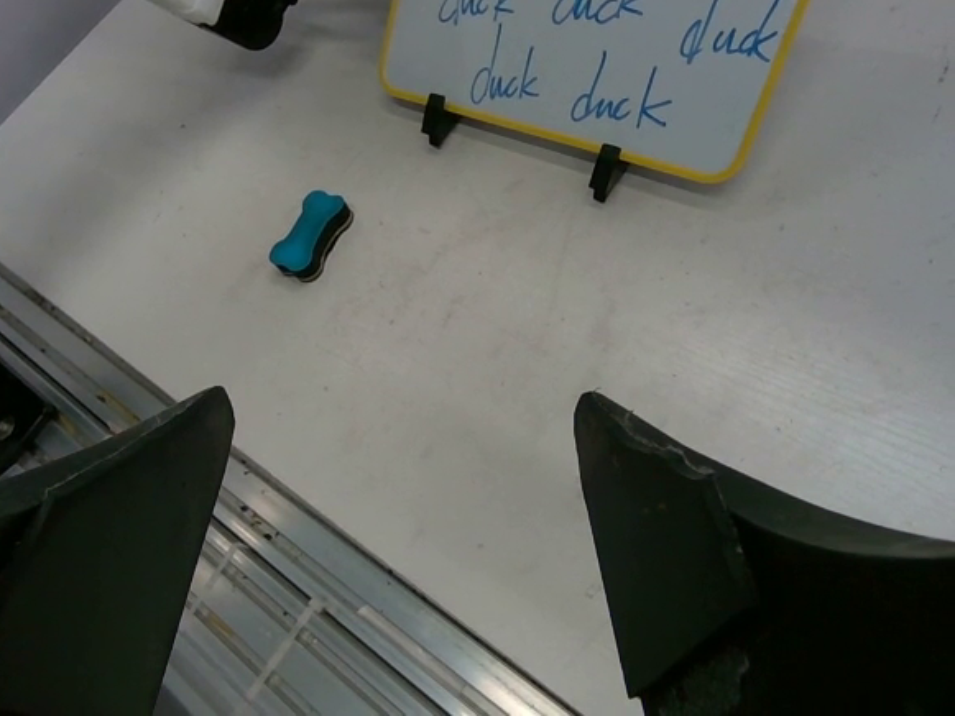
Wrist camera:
Q: Suppose two copies of the blue eraser slid sideways at the same speed in opposite directions. Which way, left or right, is the one that exits the photo last going?
A: right
Q: To drag the blue eraser away from the blue writing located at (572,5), should I pull it rightward in the picture?
A: no
Q: Of the two sideways gaps around the board located at (643,41), is the gap to the left border the smaller one?
A: no
Q: Scanning the photo from top to bottom, which of the blue writing or the blue eraser would you reach last?
A: the blue eraser
